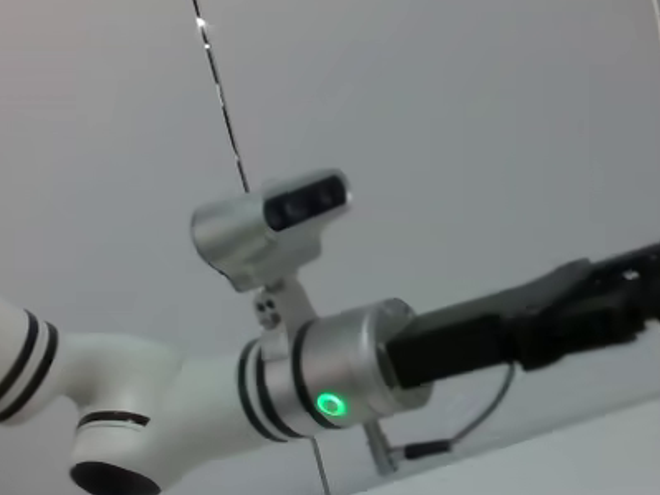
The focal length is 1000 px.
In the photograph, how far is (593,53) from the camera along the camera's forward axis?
927 mm

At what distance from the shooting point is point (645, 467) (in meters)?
0.752

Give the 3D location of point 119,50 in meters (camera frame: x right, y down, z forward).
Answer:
(-0.172, -0.162, 0.861)

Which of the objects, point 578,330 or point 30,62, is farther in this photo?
point 30,62

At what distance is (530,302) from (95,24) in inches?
21.12

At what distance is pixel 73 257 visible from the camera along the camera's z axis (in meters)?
0.854

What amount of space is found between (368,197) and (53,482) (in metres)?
0.358

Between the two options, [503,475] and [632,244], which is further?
[632,244]

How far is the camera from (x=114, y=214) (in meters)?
0.860

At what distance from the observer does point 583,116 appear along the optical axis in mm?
927

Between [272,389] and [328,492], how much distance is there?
1.271ft

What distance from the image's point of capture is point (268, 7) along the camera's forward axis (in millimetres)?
882

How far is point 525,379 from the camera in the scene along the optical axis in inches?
36.19

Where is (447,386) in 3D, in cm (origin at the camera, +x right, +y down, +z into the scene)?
(10.7, 12.7, 90.8)

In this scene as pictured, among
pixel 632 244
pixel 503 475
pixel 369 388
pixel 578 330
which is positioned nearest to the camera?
pixel 578 330

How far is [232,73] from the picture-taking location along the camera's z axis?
877 mm

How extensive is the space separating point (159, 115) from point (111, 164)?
0.058m

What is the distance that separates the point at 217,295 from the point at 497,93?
0.311 metres

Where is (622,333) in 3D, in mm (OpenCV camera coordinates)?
(124, 36, 417)

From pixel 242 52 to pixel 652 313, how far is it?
0.552m

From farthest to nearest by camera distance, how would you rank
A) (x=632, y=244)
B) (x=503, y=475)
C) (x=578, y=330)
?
(x=632, y=244), (x=503, y=475), (x=578, y=330)

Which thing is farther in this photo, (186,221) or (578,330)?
(186,221)

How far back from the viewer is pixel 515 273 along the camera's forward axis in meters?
0.918
